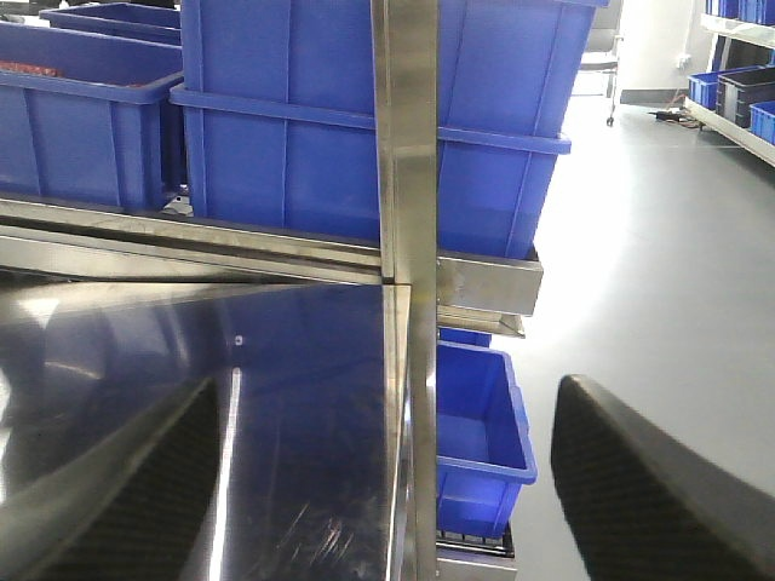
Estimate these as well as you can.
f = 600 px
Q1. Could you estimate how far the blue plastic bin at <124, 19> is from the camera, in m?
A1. 1.169

